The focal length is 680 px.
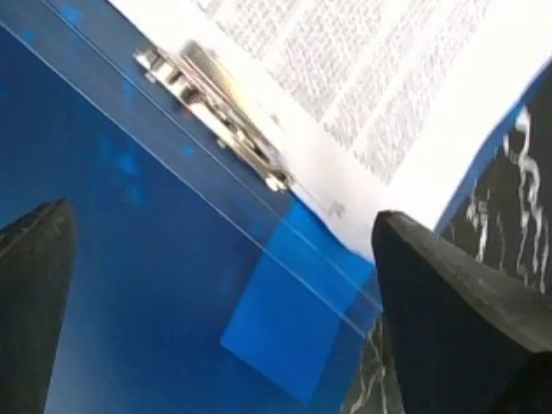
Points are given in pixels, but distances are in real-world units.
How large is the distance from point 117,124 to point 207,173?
51mm

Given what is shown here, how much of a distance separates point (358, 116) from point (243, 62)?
0.08 meters

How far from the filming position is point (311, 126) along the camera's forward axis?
351mm

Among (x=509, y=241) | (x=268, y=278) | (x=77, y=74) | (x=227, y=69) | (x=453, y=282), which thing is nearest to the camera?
(x=453, y=282)

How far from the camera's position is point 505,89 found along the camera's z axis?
1.392ft

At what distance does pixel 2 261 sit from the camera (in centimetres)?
10.3

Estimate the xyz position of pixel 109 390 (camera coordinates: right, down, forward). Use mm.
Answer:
(-78, 85, 325)

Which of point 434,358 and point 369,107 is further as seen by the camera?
point 369,107

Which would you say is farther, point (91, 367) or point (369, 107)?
point (369, 107)

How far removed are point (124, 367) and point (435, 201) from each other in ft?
0.66

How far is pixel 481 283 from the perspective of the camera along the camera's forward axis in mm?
102

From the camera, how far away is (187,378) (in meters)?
0.34

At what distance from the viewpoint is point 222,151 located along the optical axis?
1.079 ft

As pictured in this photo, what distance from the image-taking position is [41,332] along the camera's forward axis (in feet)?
0.41

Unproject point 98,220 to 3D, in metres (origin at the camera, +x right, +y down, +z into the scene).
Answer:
(-0.080, 0.006, 0.303)

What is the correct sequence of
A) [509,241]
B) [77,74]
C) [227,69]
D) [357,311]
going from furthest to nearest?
[509,241] → [357,311] → [227,69] → [77,74]

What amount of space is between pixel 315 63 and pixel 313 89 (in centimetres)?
1.3

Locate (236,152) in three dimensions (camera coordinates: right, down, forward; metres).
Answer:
(-0.019, -0.027, 0.330)

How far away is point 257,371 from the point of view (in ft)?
1.20

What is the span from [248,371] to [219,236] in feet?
0.25

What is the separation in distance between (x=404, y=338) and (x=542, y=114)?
1.201 feet

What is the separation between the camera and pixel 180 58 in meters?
0.30
